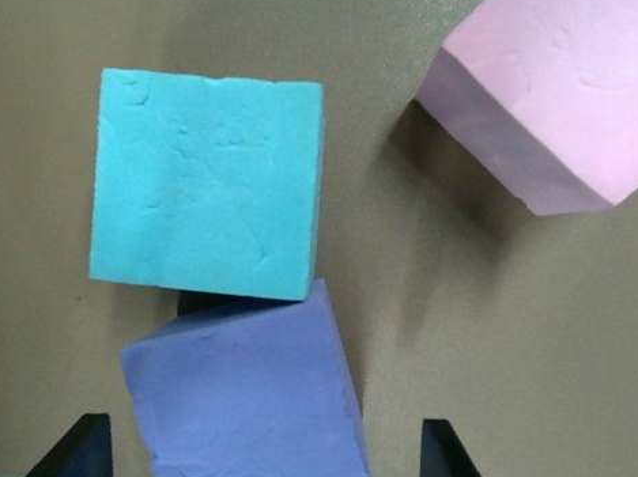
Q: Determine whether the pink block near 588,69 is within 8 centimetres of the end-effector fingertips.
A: No.
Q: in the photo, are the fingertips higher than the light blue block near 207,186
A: No.
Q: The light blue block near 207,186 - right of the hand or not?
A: No.
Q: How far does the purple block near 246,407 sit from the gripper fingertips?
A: 1.0 inches.
